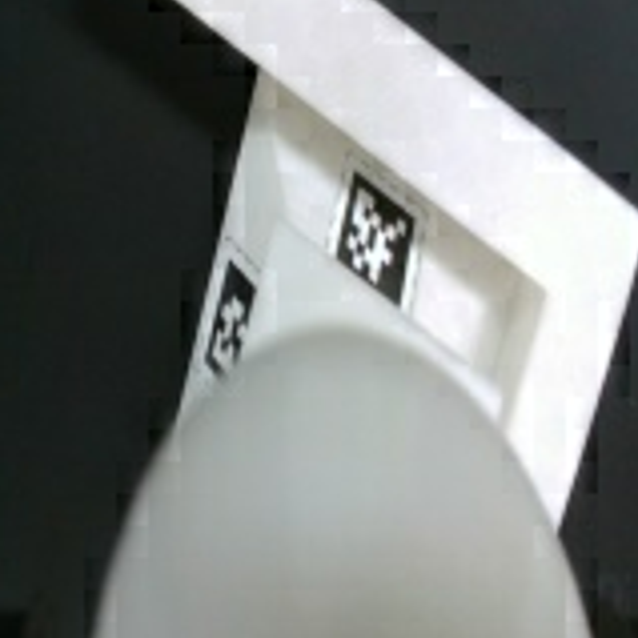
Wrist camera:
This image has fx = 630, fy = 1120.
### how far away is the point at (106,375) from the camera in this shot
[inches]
8.1 inches

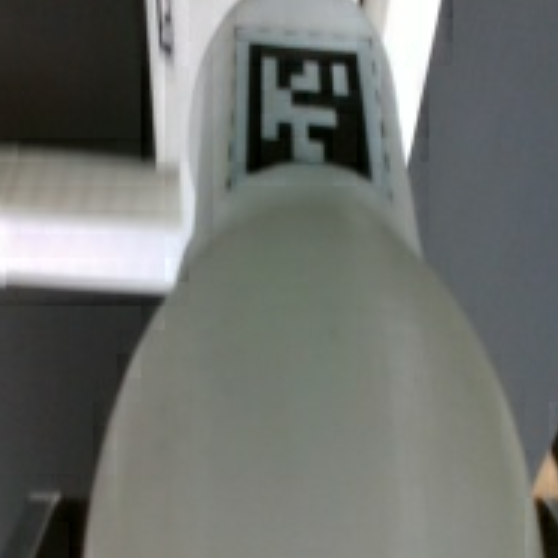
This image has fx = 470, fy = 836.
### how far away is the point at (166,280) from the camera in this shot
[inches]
8.4 inches

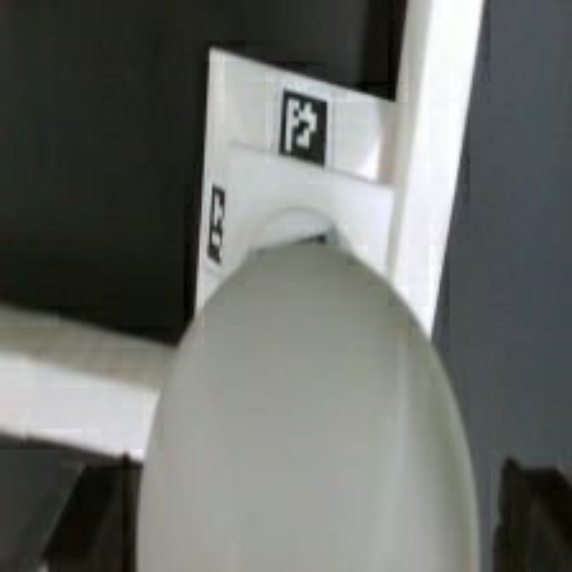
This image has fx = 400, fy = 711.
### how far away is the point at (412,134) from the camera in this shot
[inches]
6.5 inches

